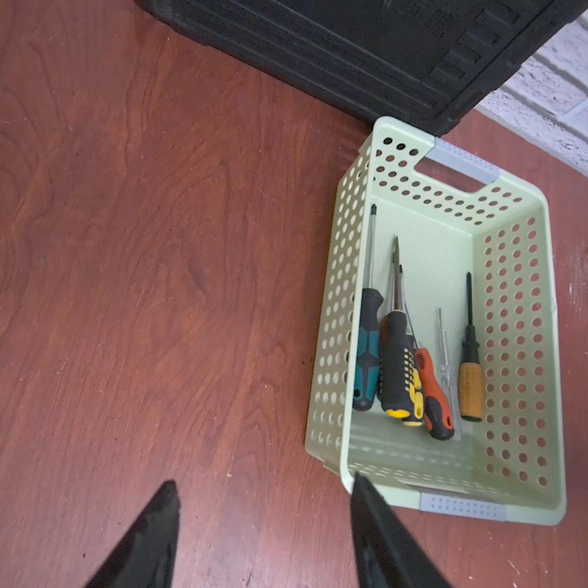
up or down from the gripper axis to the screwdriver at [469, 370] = Down.
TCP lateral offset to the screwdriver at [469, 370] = 21.4 cm right.
